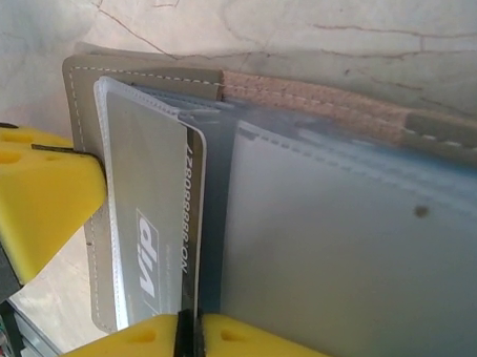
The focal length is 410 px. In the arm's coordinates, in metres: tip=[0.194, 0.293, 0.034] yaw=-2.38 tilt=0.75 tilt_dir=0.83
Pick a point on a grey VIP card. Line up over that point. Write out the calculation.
Grey VIP card: pixel (156, 160)
Going straight down, the gripper lands at: (251, 277)
Gap right in the picture ≈ -0.023 m
Gap up in the picture ≈ 0.031 m
Picture right, in the arm's axes = (cos(yaw), sin(yaw)) = (cos(-2.38), sin(-2.38)) = (-0.724, -0.690)
Picture up, in the arm's axes = (-sin(yaw), cos(yaw)) = (0.690, -0.724)
Move = gap right * picture right + gap up * picture up = -0.023 * (-0.724, -0.690) + 0.031 * (0.690, -0.724) = (0.038, -0.007) m
Target = tip + move = (0.194, 0.293) + (0.038, -0.007) = (0.232, 0.286) m
Distance to move = sqrt(0.038^2 + (-0.007)^2) = 0.039 m
Lined up already (within 0.02 m)? 0.039 >= 0.02, so no
